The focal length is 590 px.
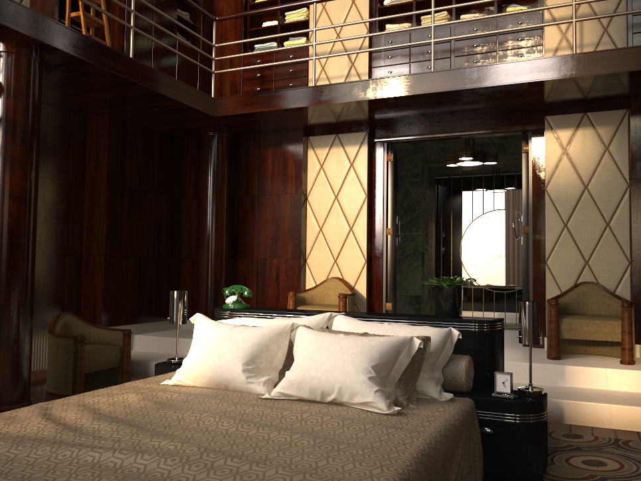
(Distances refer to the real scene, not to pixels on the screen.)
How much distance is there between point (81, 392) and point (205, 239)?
1858mm

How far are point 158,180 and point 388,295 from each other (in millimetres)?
2442

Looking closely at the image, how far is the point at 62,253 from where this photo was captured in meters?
4.90

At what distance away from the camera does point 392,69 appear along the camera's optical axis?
17.5 feet

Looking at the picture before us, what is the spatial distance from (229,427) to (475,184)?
5.55m

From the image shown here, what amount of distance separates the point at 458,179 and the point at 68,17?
4387mm

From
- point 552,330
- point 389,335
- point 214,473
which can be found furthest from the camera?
point 552,330

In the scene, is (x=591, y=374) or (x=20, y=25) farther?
(x=591, y=374)

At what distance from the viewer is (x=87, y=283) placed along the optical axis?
5.07 meters

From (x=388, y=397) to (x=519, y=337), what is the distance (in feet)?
2.41

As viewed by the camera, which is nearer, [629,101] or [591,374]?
[591,374]

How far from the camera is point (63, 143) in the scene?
16.2 ft

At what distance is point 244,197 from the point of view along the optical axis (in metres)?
5.72

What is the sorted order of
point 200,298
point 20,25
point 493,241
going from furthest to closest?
point 493,241, point 200,298, point 20,25

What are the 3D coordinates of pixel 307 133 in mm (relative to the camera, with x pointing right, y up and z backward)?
(-126, 1015, -5587)

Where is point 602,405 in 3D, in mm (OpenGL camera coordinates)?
(1621, -951, -3405)

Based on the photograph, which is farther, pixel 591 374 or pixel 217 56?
pixel 217 56

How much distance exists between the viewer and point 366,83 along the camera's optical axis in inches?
180

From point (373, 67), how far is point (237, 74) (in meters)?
1.44

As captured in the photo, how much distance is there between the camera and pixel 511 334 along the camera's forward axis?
5.85 metres

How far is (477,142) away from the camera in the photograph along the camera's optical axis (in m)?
6.45

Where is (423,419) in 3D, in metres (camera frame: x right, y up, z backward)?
(0.35, -0.61, -2.00)

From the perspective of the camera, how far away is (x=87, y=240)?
5097 millimetres
